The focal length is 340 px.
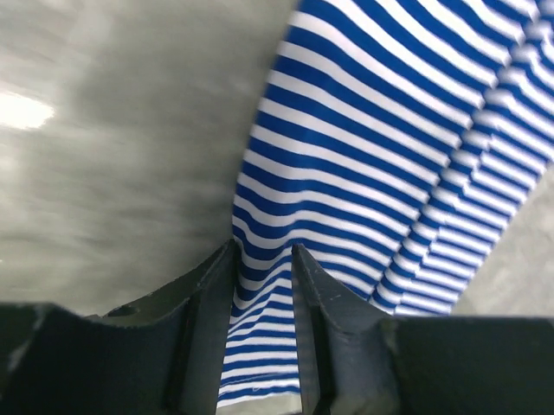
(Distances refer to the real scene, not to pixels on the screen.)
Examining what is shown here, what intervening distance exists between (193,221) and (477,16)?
142mm

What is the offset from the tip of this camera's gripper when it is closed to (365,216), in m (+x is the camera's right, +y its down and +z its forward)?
(0.050, -0.014, 0.016)

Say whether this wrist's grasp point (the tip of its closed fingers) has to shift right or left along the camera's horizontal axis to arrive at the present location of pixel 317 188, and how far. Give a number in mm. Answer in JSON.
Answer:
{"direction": "right", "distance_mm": 24}

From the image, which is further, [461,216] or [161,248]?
[461,216]

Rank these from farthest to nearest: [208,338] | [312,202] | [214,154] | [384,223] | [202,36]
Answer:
[384,223], [312,202], [214,154], [202,36], [208,338]

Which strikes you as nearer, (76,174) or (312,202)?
(76,174)

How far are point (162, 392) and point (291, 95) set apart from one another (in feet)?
0.333

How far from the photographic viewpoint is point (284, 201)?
13.9 cm

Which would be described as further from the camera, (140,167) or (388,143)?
(388,143)

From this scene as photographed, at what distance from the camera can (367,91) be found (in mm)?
134

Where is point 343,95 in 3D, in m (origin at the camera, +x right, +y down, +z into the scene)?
(0.026, -0.044, 0.131)

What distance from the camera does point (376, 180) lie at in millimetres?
158

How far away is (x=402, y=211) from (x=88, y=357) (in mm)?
161

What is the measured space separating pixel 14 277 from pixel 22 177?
0.040 m

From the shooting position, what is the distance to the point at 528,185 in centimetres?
19.4

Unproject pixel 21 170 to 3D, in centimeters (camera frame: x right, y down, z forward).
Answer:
(-8.0, -1.2, 10.6)

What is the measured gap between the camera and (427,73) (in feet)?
0.461

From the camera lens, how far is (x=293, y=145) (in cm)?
13.1

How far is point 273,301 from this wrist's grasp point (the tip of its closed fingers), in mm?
35

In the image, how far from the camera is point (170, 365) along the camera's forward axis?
0.198ft

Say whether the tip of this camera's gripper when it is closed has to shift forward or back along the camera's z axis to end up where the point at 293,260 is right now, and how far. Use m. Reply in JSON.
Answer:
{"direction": "back", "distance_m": 0.023}

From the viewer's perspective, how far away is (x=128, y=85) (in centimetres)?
10.6

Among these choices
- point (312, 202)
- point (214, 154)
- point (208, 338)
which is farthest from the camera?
point (312, 202)

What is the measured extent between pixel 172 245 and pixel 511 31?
0.555 ft

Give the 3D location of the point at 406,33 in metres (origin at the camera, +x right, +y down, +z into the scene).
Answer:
(0.050, -0.068, 0.129)

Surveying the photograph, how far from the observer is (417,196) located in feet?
0.567

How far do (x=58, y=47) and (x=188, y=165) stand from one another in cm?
5.2
